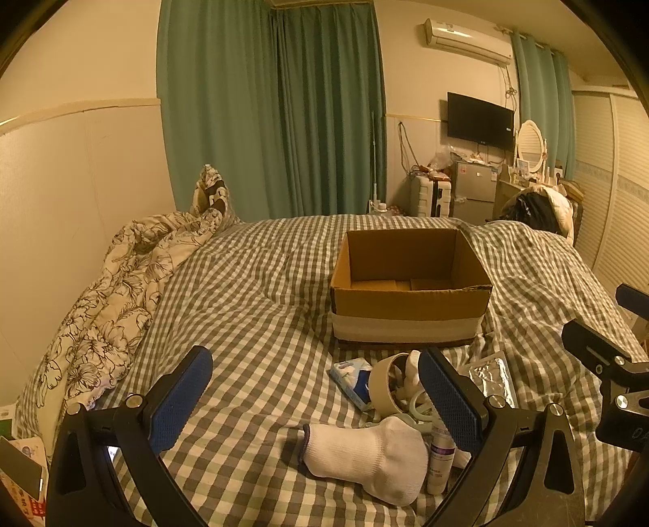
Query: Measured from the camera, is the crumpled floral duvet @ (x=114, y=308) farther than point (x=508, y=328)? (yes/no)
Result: Yes
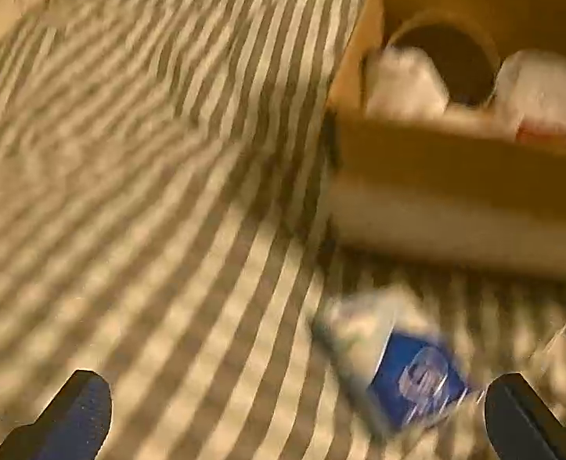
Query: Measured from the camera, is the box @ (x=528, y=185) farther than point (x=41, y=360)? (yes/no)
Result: Yes
